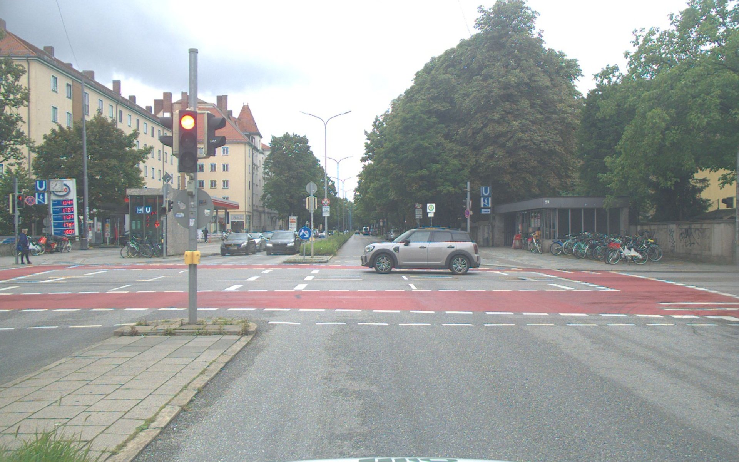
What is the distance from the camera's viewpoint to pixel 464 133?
50.5m

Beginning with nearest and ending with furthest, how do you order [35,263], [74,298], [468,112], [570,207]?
[74,298] < [35,263] < [570,207] < [468,112]

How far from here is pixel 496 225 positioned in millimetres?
47309

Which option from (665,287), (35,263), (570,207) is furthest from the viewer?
(570,207)

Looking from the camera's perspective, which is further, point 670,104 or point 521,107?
point 521,107

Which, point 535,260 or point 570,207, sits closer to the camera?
point 535,260

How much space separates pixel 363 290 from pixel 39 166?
146 feet

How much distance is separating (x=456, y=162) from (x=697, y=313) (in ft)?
117

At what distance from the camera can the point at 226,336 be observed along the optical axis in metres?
8.65

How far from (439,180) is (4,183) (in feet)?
130

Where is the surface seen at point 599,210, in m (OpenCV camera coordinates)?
(13.94, -1.00, 38.76)

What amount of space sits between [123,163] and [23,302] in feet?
129

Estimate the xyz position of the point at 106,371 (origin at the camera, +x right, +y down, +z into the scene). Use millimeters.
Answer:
(-2774, 1419, 6412)

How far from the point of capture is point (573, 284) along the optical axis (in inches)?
698

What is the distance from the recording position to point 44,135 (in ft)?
190

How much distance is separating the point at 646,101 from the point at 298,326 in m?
22.4

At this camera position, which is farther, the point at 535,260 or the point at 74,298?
the point at 535,260

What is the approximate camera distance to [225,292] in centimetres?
1574

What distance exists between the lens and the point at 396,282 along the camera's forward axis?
18.1 m

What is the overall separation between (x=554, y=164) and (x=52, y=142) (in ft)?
131

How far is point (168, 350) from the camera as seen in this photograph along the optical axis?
7645mm

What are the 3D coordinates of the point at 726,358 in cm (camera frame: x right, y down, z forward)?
(437, 155, 773)

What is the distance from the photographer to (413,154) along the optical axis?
4599 cm
